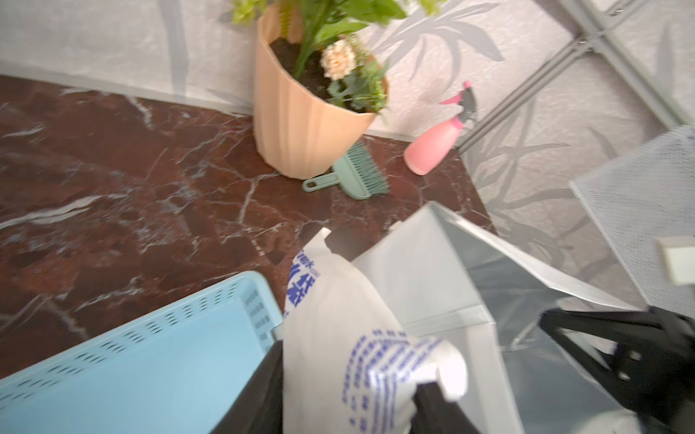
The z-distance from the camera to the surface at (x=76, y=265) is 26.5 centimetres.
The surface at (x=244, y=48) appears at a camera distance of 40.1 centimetres.
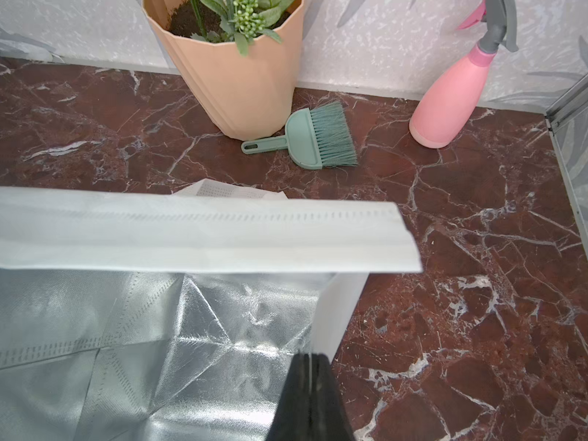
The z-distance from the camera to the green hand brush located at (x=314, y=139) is 44.2 centimetres.
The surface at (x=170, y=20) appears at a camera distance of 35.8 centimetres.
